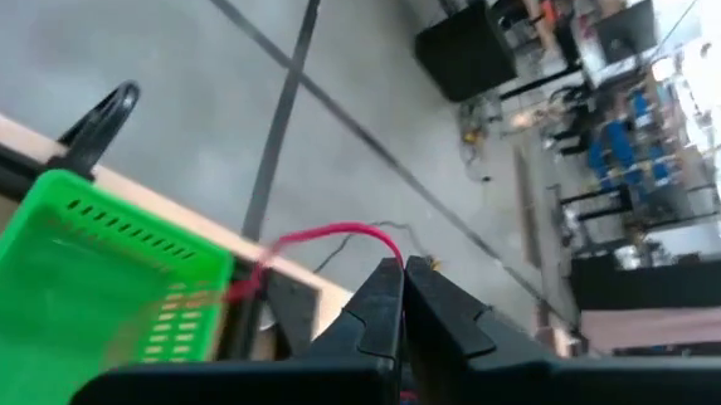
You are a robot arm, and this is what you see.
1. Say which is more distant from the camera: point (512,210) or point (361,185).
Point (512,210)
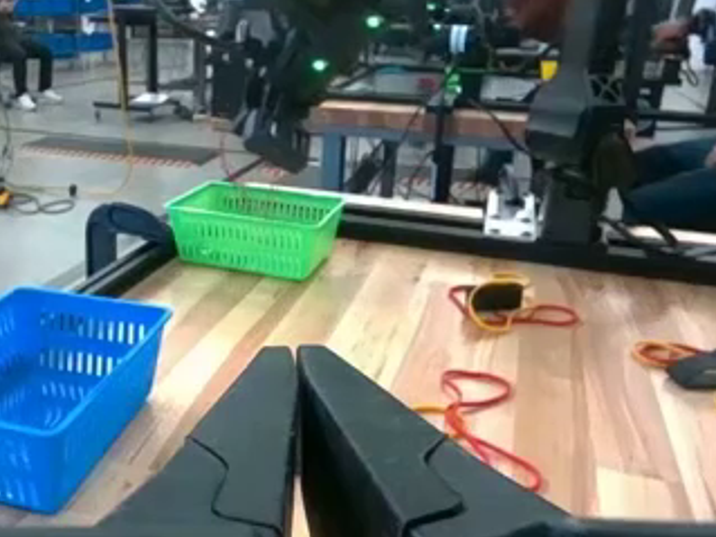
2. Say which is more distant from the camera: point (634,405) or point (636,48).
Point (636,48)
